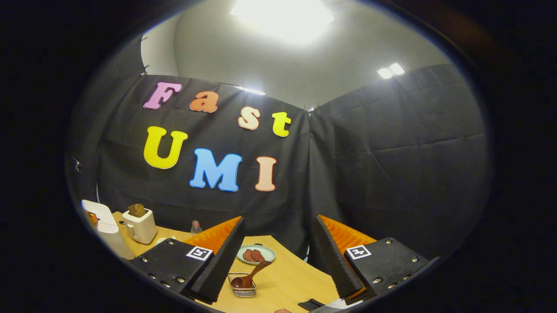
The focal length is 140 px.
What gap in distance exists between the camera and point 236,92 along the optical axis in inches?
45.43

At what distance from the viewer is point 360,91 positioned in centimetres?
103.2

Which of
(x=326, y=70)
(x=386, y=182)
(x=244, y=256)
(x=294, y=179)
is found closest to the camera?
(x=244, y=256)

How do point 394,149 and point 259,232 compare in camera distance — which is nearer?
point 394,149

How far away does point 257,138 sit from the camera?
1.163 metres

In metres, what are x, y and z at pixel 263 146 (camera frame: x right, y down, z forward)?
(-0.130, -0.108, 1.173)

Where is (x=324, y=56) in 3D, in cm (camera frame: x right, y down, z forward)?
(70.7, -178.3, 152.6)

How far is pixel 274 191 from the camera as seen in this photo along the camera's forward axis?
3.632ft

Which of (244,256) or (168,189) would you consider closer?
(244,256)

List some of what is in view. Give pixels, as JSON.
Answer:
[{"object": "chopstick holder", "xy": [243, 287]}, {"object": "wooden spoon", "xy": [252, 272]}, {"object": "rice cooker", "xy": [104, 228]}]

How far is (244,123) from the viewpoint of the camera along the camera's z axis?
1.140 metres

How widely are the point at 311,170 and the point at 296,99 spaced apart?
160.6cm

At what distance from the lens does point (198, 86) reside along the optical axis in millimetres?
947

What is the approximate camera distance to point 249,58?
1.750 metres

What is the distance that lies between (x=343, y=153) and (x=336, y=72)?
1790 mm

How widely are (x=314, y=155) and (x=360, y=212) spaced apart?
0.690m

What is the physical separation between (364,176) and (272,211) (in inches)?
29.36

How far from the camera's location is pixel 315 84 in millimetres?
2135
